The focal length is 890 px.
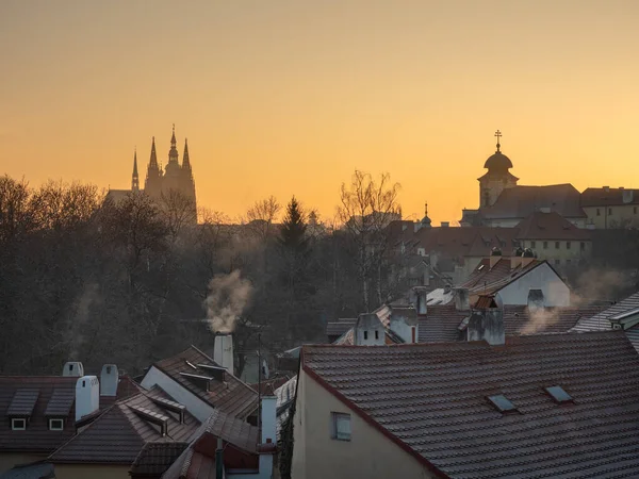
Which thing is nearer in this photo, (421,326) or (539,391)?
(539,391)

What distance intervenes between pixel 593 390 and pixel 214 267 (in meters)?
49.6

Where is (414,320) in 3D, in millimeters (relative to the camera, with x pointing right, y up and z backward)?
(3090, -2641, -28750)

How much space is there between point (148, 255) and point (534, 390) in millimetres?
44887

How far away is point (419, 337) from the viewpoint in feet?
96.5

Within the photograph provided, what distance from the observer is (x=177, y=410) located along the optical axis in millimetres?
26891

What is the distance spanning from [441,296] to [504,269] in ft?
22.2

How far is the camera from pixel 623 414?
57.2 ft

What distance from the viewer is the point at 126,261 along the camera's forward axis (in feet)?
185

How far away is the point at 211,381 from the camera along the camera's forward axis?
3008 cm

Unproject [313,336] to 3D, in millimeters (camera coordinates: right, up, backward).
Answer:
(-400, -6657, -60594)

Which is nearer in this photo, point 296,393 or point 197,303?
point 296,393

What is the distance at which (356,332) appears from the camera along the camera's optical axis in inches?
886

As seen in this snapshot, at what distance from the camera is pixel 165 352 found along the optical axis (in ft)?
175

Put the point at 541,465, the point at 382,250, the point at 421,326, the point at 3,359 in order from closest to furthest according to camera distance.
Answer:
the point at 541,465, the point at 421,326, the point at 3,359, the point at 382,250

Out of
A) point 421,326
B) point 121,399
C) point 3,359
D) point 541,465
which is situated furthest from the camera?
point 3,359

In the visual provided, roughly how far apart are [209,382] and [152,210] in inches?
1310

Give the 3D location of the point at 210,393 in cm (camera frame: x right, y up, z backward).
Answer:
(-358, -504, -2906)

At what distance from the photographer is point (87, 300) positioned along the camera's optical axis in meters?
48.5

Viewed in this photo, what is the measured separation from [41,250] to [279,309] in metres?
18.5

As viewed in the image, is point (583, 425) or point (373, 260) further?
point (373, 260)

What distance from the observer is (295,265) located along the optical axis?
6556 centimetres

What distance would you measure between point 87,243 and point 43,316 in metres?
9.38
